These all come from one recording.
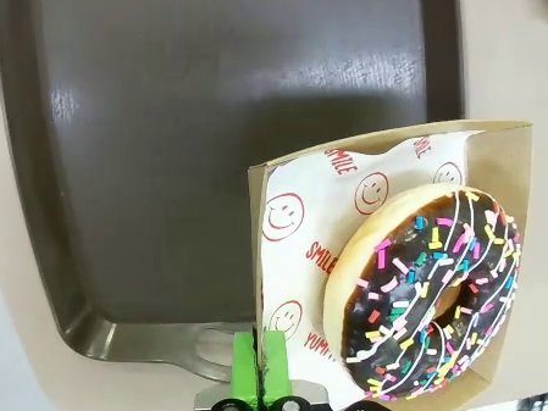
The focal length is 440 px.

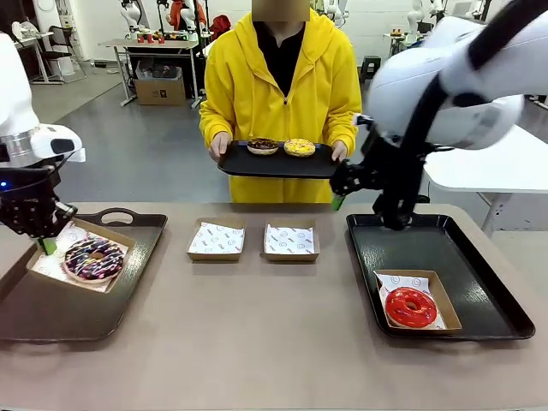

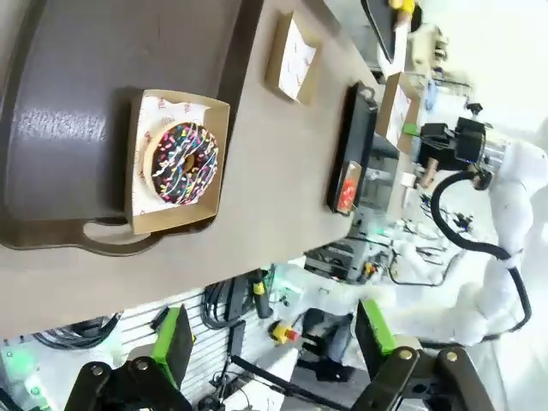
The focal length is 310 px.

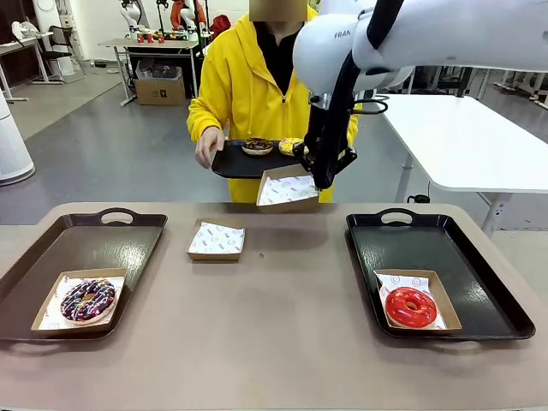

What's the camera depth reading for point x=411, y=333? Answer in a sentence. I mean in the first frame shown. The distance from the camera to point x=411, y=333 is 6.0 inches.
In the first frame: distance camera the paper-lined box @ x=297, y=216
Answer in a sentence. The range from the camera to the paper-lined box @ x=297, y=216 is 5.5 inches.
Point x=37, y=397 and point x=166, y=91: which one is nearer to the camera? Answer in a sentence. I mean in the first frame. Between point x=37, y=397 and point x=166, y=91, the one closer to the camera is point x=166, y=91.
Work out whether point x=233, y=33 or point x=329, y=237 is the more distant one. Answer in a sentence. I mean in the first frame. Given point x=233, y=33 and point x=329, y=237, the farther one from the lens is point x=233, y=33.
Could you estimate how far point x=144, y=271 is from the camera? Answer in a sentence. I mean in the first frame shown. The z-distance from the camera to point x=144, y=271 is 12.0 inches.
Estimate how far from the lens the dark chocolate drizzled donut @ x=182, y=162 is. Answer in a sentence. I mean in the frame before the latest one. The range from the camera to the dark chocolate drizzled donut @ x=182, y=162 is 12.3 inches.
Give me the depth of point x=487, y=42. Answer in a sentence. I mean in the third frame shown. In camera coordinates, point x=487, y=42 has a depth of 123.2 inches.
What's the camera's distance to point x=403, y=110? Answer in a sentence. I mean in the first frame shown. Point x=403, y=110 has a depth from the camera of 10.4 inches.
